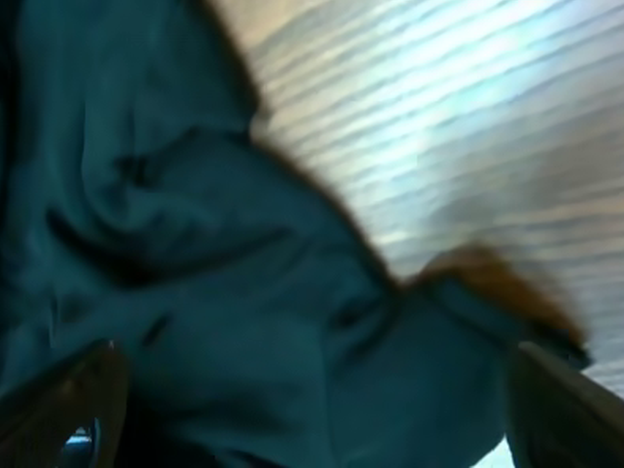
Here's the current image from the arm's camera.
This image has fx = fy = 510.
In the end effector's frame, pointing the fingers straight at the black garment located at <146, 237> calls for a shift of 3.8 inches to the left and 3.1 inches down.
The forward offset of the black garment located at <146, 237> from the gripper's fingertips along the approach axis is 7.1 inches.
